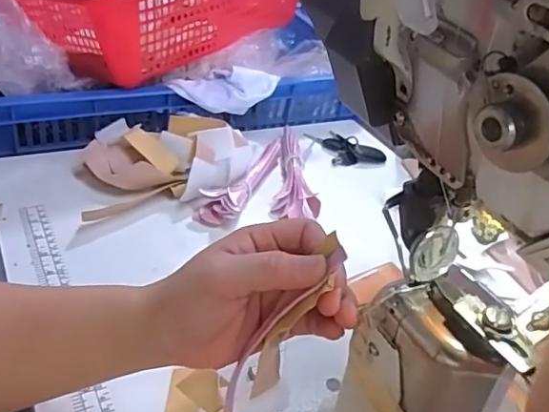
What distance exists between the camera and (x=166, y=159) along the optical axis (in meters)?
0.60

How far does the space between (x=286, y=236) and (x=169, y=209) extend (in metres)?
0.31

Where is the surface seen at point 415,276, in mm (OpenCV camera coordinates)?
(69, 34, 268)

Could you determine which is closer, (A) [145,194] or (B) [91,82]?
(A) [145,194]

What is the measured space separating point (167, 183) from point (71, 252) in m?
0.13

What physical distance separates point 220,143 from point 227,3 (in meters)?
0.22

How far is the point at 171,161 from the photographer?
23.52 inches

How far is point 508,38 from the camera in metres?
0.15

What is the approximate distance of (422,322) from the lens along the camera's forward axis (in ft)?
0.84

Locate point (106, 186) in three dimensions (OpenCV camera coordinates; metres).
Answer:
(-0.187, -0.022, 0.589)

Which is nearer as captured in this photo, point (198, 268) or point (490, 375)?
point (490, 375)

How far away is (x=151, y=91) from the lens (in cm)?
67.3

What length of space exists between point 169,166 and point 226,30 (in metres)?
0.25

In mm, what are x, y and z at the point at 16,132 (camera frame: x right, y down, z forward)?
(-309, -89, 628)

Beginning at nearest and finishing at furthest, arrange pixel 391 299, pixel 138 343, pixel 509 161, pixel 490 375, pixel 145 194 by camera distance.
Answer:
pixel 509 161
pixel 490 375
pixel 391 299
pixel 138 343
pixel 145 194

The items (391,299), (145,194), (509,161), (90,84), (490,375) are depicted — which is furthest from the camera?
(90,84)

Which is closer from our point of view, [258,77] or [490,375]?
[490,375]

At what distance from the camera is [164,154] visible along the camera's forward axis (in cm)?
59.8

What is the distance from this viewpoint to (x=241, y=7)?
2.408 feet

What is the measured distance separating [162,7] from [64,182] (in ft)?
0.81

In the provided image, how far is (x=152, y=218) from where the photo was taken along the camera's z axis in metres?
0.57

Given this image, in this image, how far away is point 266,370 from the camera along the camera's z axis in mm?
325

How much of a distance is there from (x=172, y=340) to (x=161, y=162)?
0.33 m
